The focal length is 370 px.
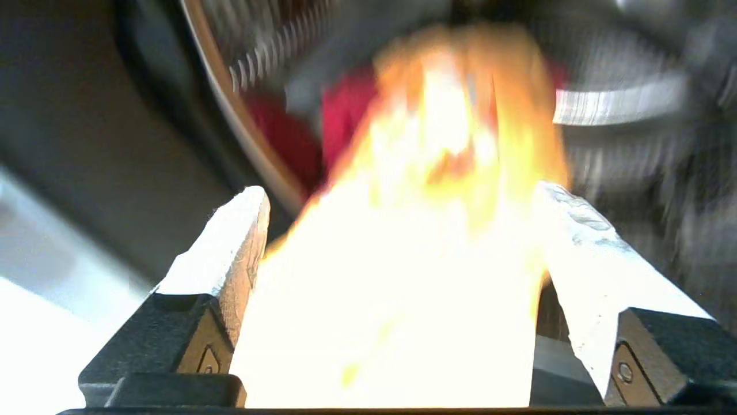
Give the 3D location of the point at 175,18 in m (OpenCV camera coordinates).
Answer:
(-0.097, -0.096, 0.186)

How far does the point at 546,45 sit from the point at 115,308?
56.4cm

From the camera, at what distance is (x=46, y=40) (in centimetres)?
14.2

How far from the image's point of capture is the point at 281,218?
271 mm

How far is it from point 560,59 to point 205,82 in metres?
0.477

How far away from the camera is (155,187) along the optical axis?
0.653 ft

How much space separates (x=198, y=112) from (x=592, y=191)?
0.474 metres

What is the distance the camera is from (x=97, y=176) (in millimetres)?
171

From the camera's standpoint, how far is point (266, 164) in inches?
10.45

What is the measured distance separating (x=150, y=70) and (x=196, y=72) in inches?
1.06

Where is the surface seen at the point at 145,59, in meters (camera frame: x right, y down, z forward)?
(-0.108, -0.073, 0.180)

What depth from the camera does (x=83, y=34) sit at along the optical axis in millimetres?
152

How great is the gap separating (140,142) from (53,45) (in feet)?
0.173

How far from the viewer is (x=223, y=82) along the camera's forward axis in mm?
225

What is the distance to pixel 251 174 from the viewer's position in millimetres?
255

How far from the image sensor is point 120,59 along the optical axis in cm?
16.9

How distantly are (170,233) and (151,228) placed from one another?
0.011 metres

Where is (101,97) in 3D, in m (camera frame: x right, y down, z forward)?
(-0.119, -0.050, 0.165)
